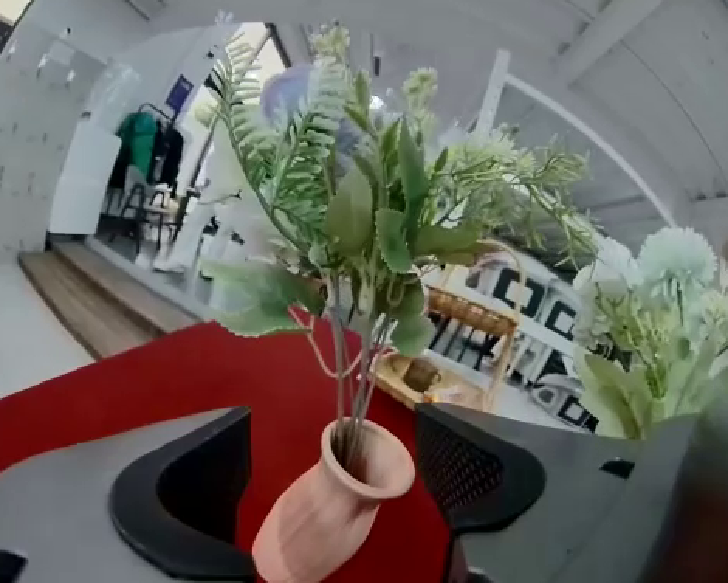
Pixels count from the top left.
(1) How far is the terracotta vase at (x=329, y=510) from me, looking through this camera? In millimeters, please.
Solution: 87 millimeters
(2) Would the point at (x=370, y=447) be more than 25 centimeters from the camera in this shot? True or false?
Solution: false
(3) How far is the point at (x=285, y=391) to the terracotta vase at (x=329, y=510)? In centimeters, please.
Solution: 24.1 centimeters
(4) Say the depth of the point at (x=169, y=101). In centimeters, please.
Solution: 179.9 centimeters
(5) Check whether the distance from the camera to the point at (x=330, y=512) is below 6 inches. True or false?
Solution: true
